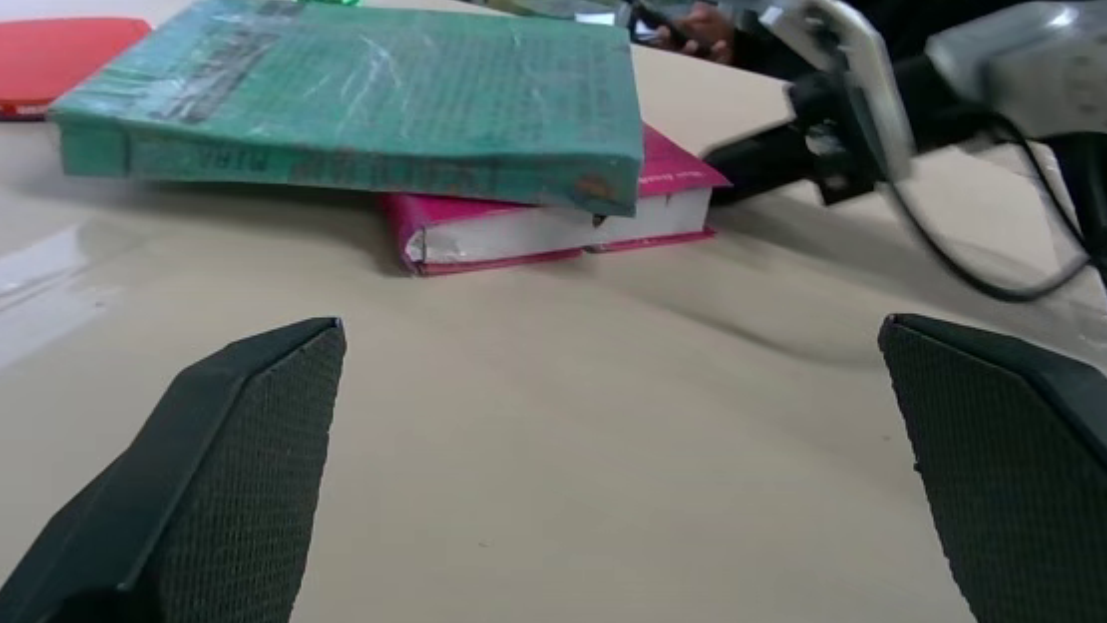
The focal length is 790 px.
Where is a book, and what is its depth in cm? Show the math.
Location: (248, 90)
Endpoints: (87, 80), (642, 121)
Size in the image = √((642 − 87)² + (121 − 80)²) = 557 px
Physical size ≈ 24.2 cm
Depth = focal length × physical size / size in the image = 790 × 24.2 / 557 = 34.3 cm
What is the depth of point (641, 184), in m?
0.350
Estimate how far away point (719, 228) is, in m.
0.389
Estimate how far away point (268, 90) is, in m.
0.349
